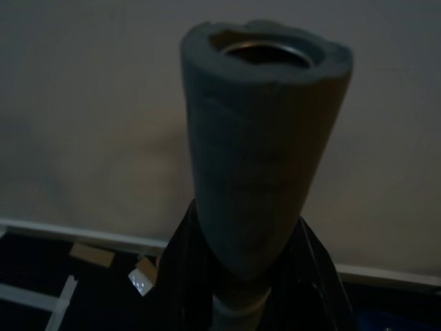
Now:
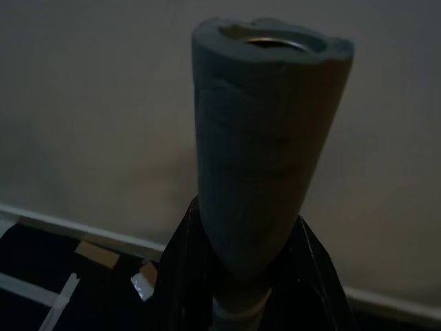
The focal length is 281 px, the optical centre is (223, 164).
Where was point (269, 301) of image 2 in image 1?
on the gripper
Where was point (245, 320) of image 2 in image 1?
on the gripper
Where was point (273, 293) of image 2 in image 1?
on the gripper
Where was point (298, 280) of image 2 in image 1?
on the gripper
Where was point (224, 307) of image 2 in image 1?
on the gripper
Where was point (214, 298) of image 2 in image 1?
on the gripper
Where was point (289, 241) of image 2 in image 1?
on the gripper
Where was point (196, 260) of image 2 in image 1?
on the gripper
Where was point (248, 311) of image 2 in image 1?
on the gripper
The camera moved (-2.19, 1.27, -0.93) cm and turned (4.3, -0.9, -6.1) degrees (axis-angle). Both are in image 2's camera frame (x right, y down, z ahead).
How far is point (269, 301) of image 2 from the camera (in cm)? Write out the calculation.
Match in image 1: it moves with the camera, so can't triangulate
Depth ≈ 8.0 cm
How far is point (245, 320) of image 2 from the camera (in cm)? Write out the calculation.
Match in image 1: it moves with the camera, so can't triangulate
Depth ≈ 8.9 cm
